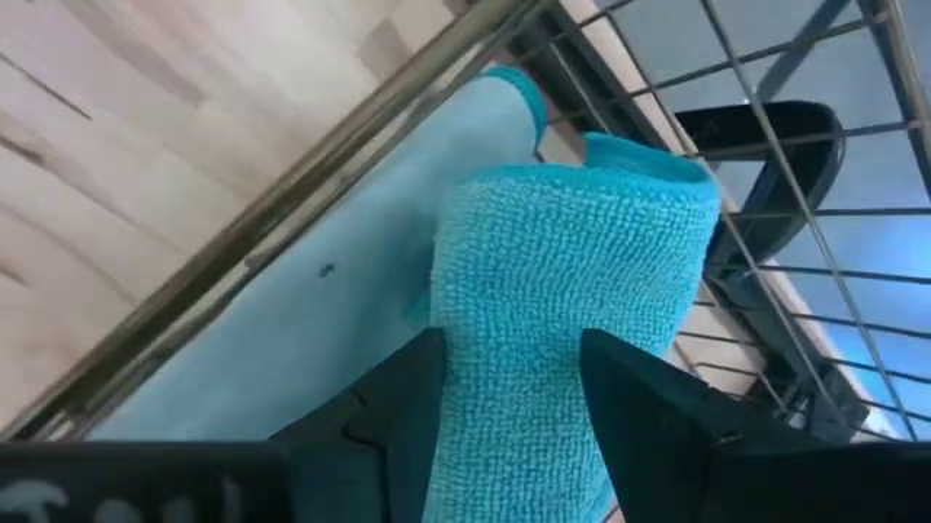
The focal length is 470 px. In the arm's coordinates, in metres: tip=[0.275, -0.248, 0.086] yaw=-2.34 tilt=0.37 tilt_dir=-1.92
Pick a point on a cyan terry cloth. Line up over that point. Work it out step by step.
Cyan terry cloth: at (568, 305)
Where the gripper would land: (513, 344)
Gap right in the picture ≈ 0.012 m
Gap up in the picture ≈ 0.009 m
Picture right, in the arm's axes = (cos(yaw), sin(yaw)) = (cos(-2.34), sin(-2.34)) = (-0.696, -0.718)
Picture up, in the arm's axes = (-sin(yaw), cos(yaw)) = (0.718, -0.696)
Move = gap right × picture right + gap up × picture up = 0.012 × (-0.696, -0.718) + 0.009 × (0.718, -0.696) = (-0.002, -0.015) m
Goal = tip + move = (0.275, -0.248) + (-0.002, -0.015) = (0.273, -0.263) m
Length of the move = √((-0.002)² + (-0.015)²) = 0.015 m
Lined up before the move (within 0.02 m)? 0.015 < 0.02, so yes
